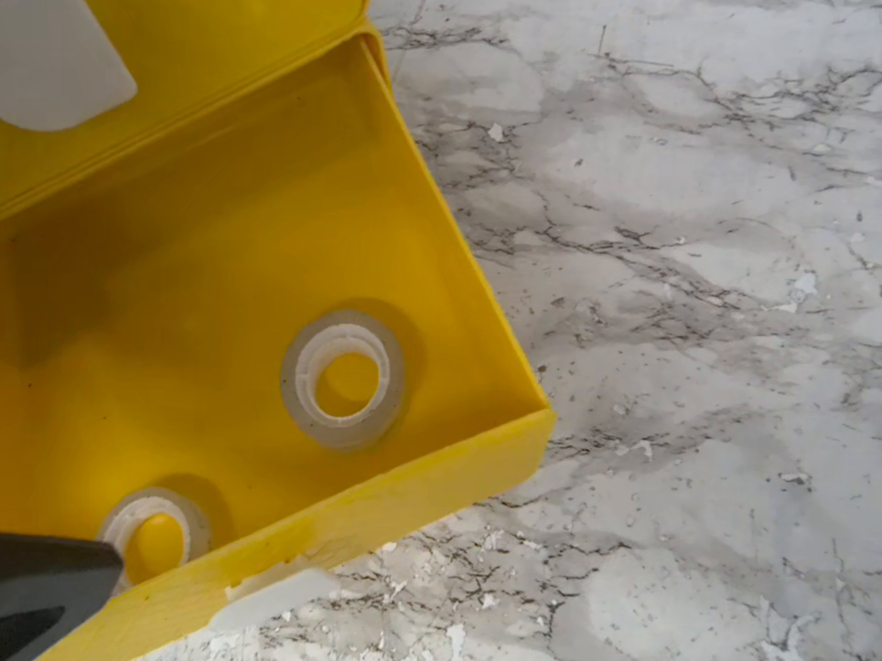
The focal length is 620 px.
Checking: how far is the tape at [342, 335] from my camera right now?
Roughly 22.7 cm.
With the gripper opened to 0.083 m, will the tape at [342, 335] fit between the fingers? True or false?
true
